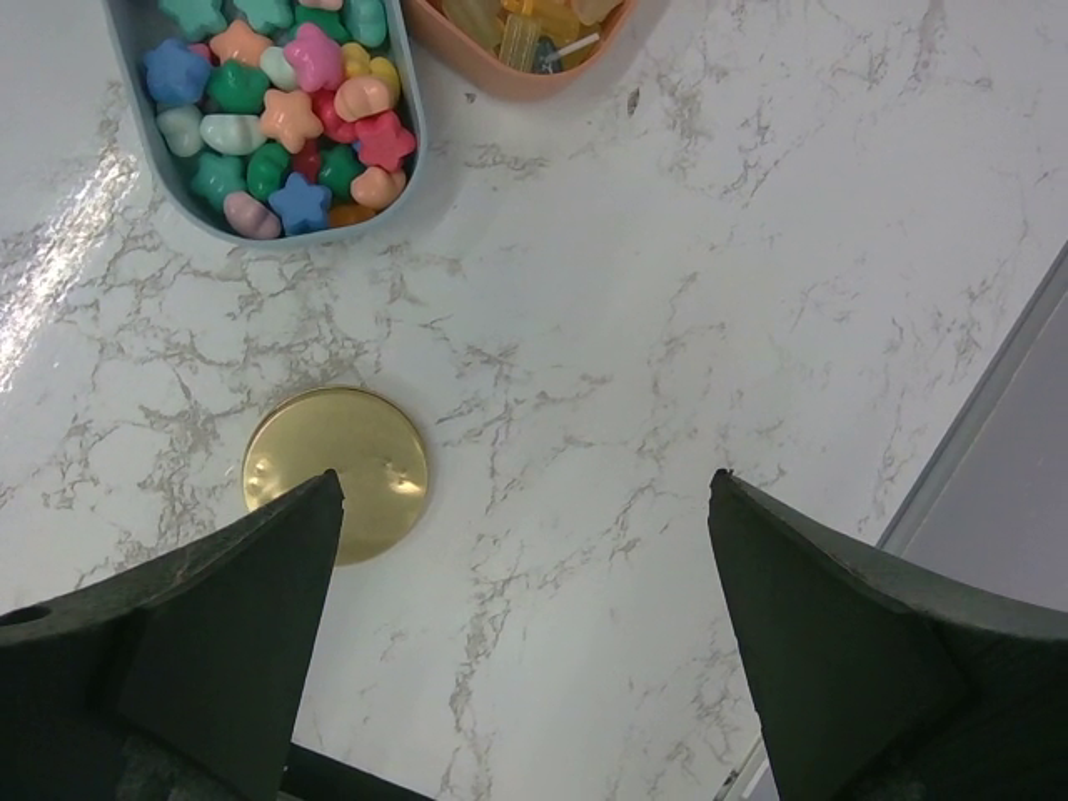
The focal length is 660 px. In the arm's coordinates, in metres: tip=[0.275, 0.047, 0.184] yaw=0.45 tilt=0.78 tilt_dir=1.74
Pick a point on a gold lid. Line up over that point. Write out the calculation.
Gold lid: pixel (342, 429)
Where the gripper would land: (431, 404)
Gap right in the image: about -0.041 m
Gap up in the image: about -0.009 m
Image right, in the arm's axes = (cos(yaw), sin(yaw)) = (cos(0.45), sin(0.45)) = (0.900, 0.435)
Image up, in the arm's axes = (-sin(yaw), cos(yaw)) = (-0.435, 0.900)
Move = gap right * image right + gap up * image up = -0.041 * (0.900, 0.435) + (-0.009) * (-0.435, 0.900) = (-0.033, -0.026) m
Goal = tip + move = (0.275, 0.047) + (-0.033, -0.026) = (0.242, 0.021) m
Distance to move = sqrt((-0.033)^2 + (-0.026)^2) = 0.042 m
Lined up before moving (within 0.02 m)? 0.042 >= 0.02, so no
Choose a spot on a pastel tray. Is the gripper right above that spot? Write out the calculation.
Pastel tray: pixel (139, 25)
Where the gripper would land: (431, 404)
Gap right in the image: about -0.110 m
Gap up in the image: about 0.152 m
Image right, in the arm's axes = (cos(yaw), sin(yaw)) = (cos(0.45), sin(0.45)) = (0.900, 0.435)
Image up, in the arm's axes = (-sin(yaw), cos(yaw)) = (-0.435, 0.900)
Move = gap right * image right + gap up * image up = -0.110 * (0.900, 0.435) + 0.152 * (-0.435, 0.900) = (-0.165, 0.089) m
Goal = tip + move = (0.275, 0.047) + (-0.165, 0.089) = (0.110, 0.136) m
Distance to move = sqrt((-0.165)^2 + 0.089^2) = 0.187 m
Lined up (within 0.02 m)? 0.187 >= 0.02, so no
